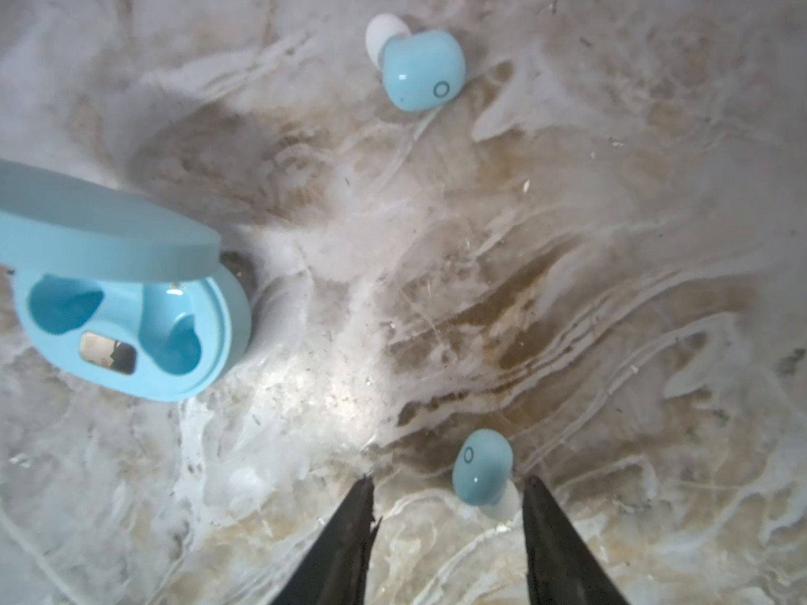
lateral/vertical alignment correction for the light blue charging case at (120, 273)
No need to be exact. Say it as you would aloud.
six centimetres left, six centimetres up
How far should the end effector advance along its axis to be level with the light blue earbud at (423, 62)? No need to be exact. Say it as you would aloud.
four centimetres
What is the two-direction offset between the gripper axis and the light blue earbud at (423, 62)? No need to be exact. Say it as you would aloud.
one centimetre left, ten centimetres up
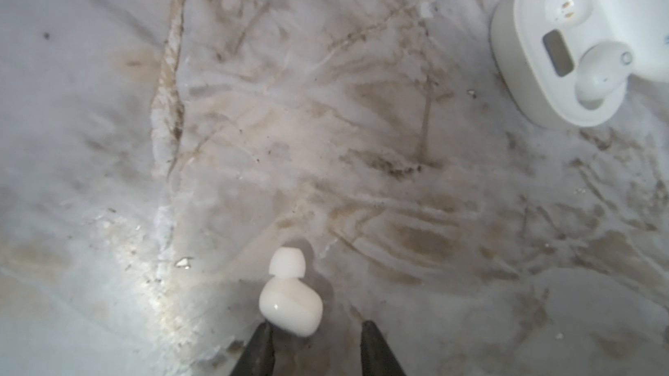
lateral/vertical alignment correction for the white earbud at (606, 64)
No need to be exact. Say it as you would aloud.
ten centimetres right, eight centimetres up
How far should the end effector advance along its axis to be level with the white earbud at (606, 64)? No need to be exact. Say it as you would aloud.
four centimetres
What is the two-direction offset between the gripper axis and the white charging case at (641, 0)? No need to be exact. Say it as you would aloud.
twelve centimetres right, ten centimetres up
